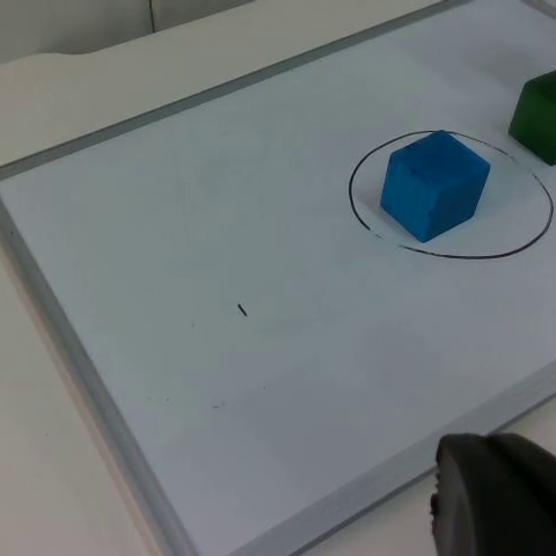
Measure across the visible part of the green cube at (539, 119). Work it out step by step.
Physical size ≈ 6.3 cm
Opposite edges: (539, 77), (539, 158)
Apparent size = 158 - 77 = 81 px
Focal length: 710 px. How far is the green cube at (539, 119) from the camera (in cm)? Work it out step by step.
Depth = focal length × physical size / apparent size = 710 × 6.3 / 81 = 55.2 cm
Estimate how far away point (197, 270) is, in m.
0.514
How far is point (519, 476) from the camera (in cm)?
10.0
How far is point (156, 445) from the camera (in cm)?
42.4
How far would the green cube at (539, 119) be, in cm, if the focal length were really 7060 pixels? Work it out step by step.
Depth = focal length × physical size / apparent size = 7060 × 6.3 / 81 = 549.1 cm
